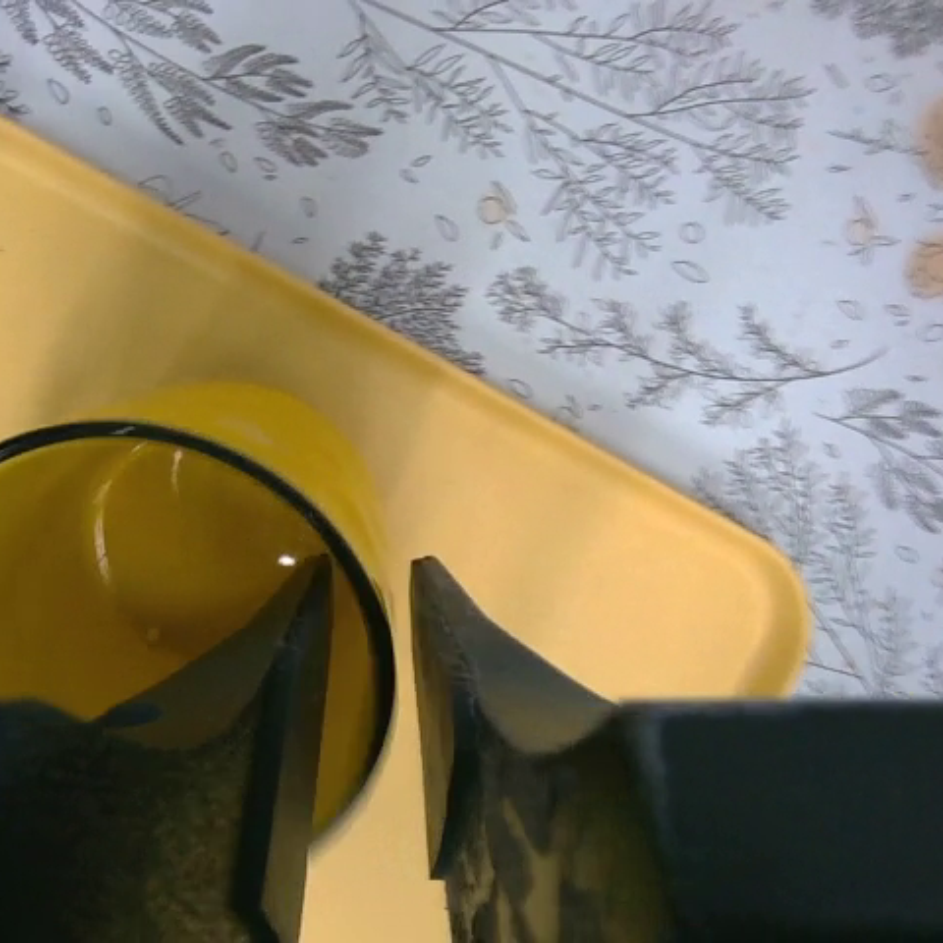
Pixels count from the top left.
**Question:** What is the depth value of the yellow cup (mm)? Digits only.
**Answer:** 196

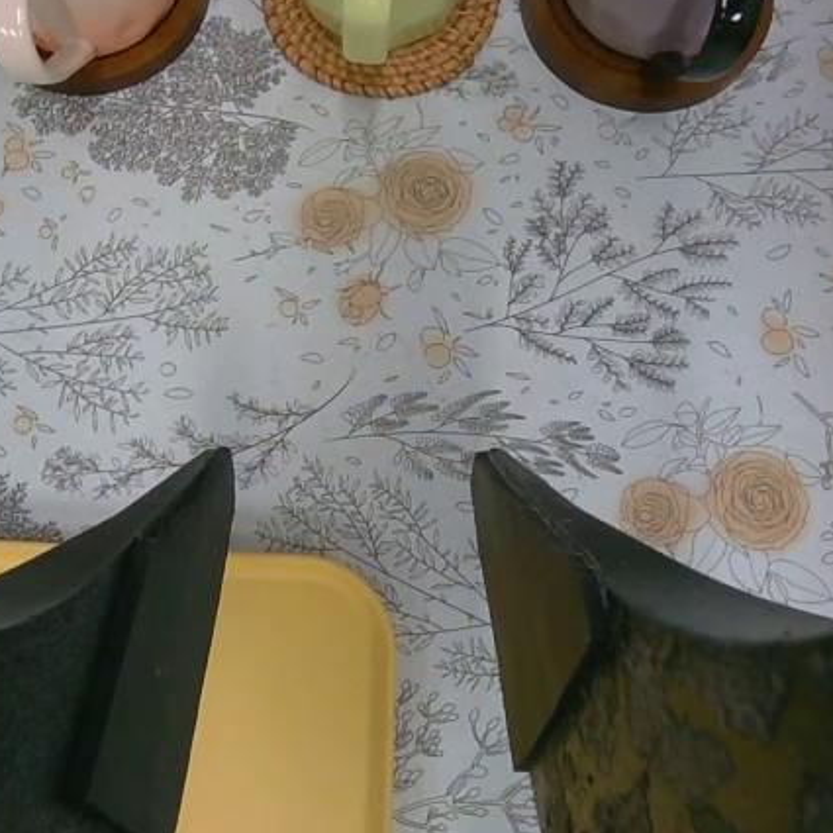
**Question:** What is the depth value of the woven tan coaster at pixel 424,65 (mm)? Digits only.
**Answer:** 333

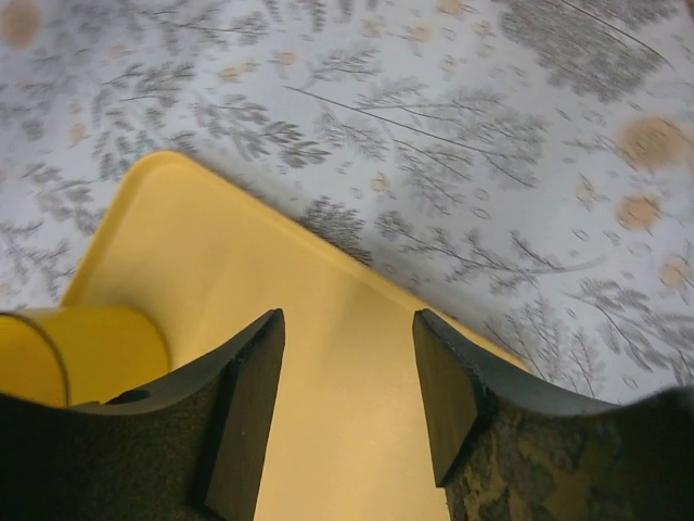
**Question:** What is the depth value of the tray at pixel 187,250 (mm)? Digits only.
**Answer:** 288

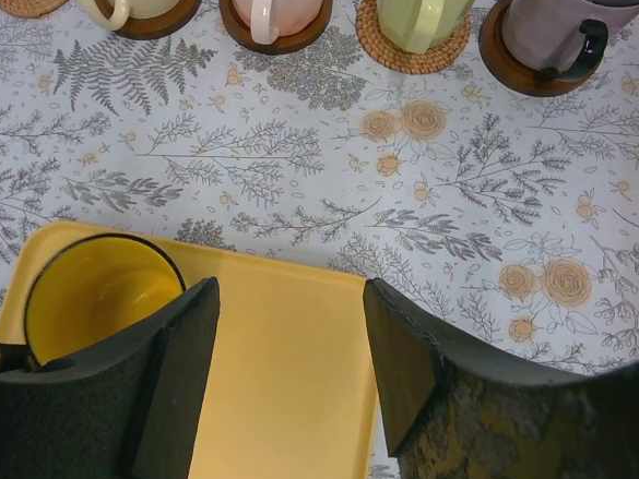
**Question:** What is the depth value of the yellow cup at pixel 110,279 (mm)? Digits only.
**Answer:** 292

